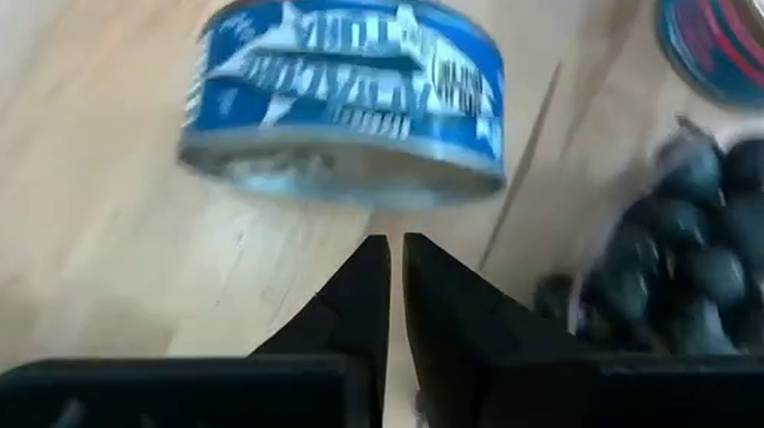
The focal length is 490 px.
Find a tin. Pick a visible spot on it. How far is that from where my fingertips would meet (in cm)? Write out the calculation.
Where the fingertips would meet: pixel (405, 261), depth: about 10.9 cm
Tin: pixel (347, 98), depth: about 9.3 cm
Ahead = object depth - fingertip depth = 9.3 - 10.9 = -1.6 cm
Right of the fingertips: about -1.3 cm
Down from the fingertips: about -3.4 cm
Straight-line distance = sqrt(ahead^2 + right^2 + down^2) = sqrt((-1.6)^2 + (-1.3)^2 + (-3.4)^2) = 4.0 cm
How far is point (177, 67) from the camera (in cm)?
17.5
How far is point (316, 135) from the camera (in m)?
0.09
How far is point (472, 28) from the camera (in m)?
0.11
